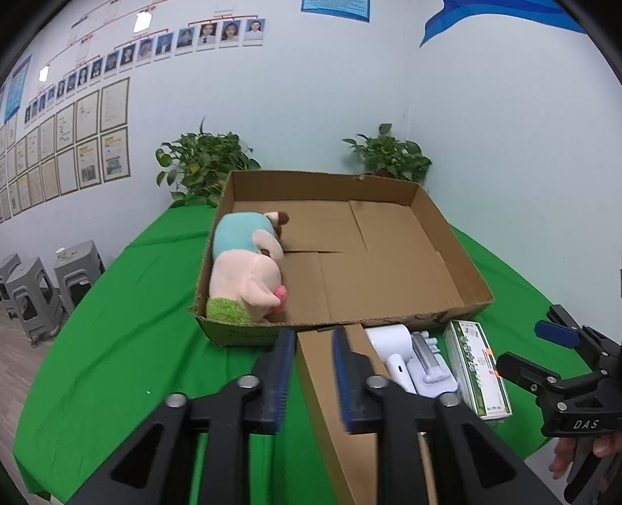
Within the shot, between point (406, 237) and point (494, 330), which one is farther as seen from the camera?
point (406, 237)

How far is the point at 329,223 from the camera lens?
1.657 feet

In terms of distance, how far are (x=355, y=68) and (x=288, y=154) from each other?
0.650 m

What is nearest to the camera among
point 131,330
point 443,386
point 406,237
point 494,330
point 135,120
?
point 443,386

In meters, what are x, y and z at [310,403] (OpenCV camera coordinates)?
(-0.001, 0.154, 0.214)

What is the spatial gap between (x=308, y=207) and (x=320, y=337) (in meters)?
0.342

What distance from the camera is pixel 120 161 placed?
106.3 cm

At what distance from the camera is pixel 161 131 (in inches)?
41.52

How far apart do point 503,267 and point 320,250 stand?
621 mm

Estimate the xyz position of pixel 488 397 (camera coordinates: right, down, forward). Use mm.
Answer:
(214, 170, 191)

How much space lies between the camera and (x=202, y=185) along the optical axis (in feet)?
3.148

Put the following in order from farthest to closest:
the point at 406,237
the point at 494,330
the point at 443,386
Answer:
the point at 406,237, the point at 494,330, the point at 443,386

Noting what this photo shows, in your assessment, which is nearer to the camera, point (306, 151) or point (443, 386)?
point (443, 386)

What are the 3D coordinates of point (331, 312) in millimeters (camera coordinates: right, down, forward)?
(31, 88, 351)

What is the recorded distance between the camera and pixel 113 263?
479 mm

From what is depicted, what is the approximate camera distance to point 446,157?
3.067ft

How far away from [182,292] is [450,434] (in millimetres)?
457

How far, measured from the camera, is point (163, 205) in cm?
125.1

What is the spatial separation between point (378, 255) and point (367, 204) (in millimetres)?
174

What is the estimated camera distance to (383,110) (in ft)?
3.897

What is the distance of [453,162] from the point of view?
89.0 cm

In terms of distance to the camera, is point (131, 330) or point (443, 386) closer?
point (443, 386)

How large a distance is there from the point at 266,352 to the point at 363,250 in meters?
0.265
